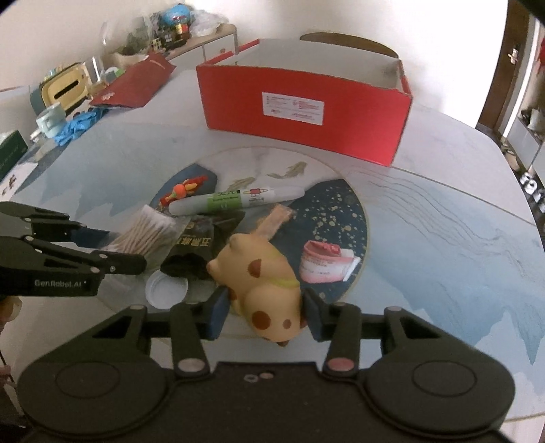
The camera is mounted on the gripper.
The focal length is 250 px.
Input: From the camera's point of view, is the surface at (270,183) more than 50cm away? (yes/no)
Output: No.
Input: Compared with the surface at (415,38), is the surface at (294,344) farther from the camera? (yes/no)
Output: No.
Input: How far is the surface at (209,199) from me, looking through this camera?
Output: 24.9cm.
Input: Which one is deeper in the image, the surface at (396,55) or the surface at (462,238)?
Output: The surface at (396,55).
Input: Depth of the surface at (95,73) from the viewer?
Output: 48.8cm.
